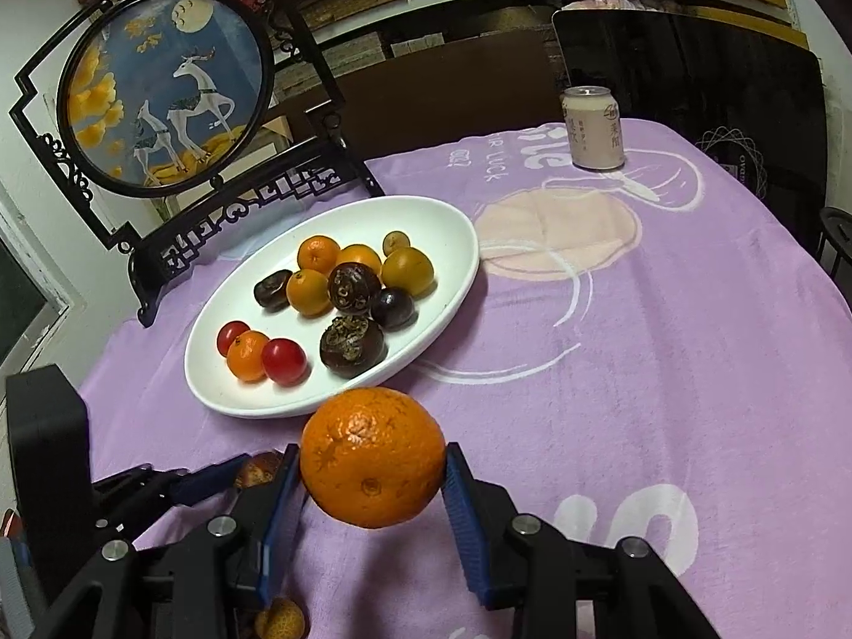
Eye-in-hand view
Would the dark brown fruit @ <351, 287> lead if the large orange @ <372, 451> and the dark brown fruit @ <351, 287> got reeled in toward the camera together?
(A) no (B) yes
A
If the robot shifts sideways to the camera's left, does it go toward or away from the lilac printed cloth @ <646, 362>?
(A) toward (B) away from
B
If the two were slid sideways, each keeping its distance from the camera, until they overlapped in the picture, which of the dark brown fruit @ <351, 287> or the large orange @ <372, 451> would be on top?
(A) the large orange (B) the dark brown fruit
A
